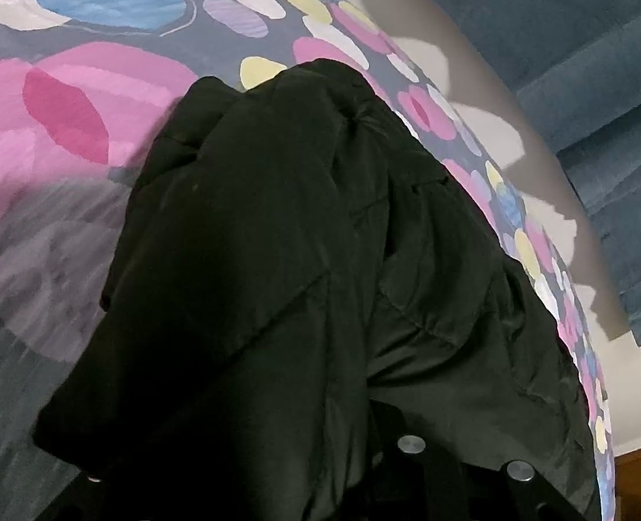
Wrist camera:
Which of the point at x=255, y=8 or the point at x=198, y=14 is the shorter distance from the camera?
The point at x=198, y=14

how much deeper in the frame is the point at x=347, y=39 than the point at x=83, y=162
I need it in centimetres.
Approx. 34.2 cm

Of the point at x=413, y=15 and the point at x=25, y=257, which one is farther from the camera?
The point at x=413, y=15

From this vantage point, how far off is the point at x=109, y=225 (centimetres)?
Approx. 10.7 cm

Kindly provide the distance between the point at x=25, y=257 and the point at x=109, y=225. I need it in centimetres.
Approx. 3.3 cm

Length of the straight line joining the point at x=413, y=15 and the point at x=198, y=14 (centimetres)?
Approx. 61.0 cm

